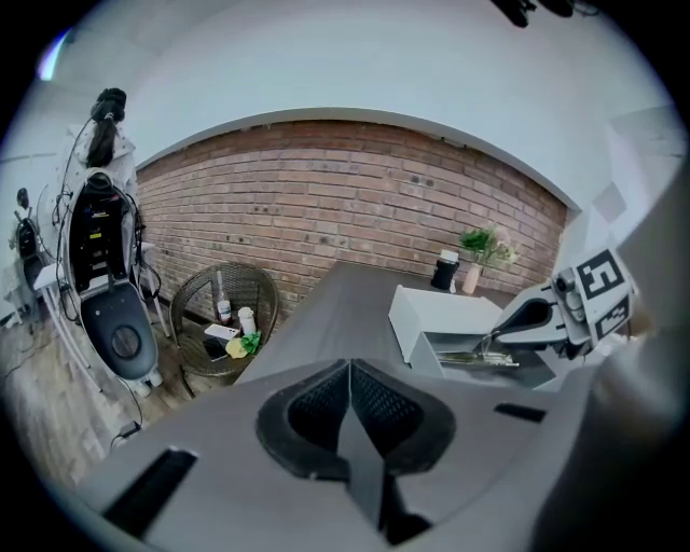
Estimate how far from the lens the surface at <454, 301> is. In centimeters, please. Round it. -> Around 33 cm.
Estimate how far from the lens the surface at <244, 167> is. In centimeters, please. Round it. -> Around 71 cm.
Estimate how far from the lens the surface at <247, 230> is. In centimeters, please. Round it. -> Around 82 cm.
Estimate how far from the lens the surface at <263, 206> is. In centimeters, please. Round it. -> Around 77 cm.
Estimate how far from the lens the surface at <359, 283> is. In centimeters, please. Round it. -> Around 57 cm.
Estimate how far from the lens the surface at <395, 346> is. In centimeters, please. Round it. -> Around 28 cm.
